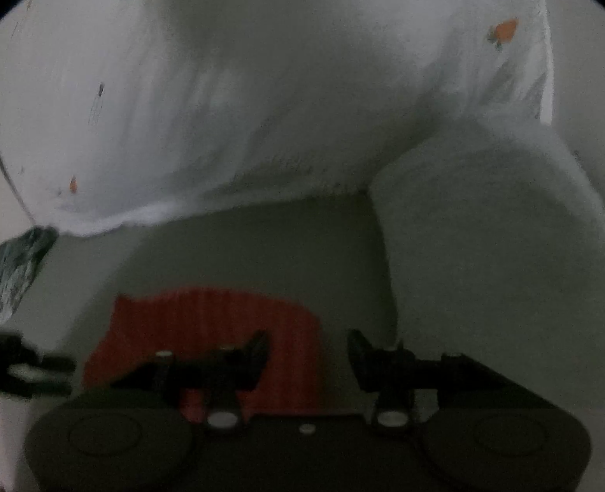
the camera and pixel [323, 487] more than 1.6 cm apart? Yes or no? Yes.
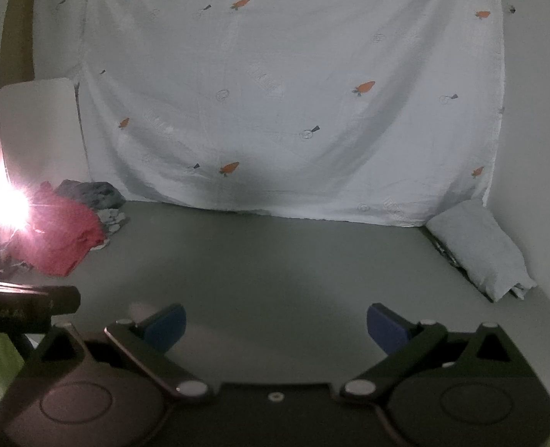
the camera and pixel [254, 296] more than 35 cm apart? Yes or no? Yes.
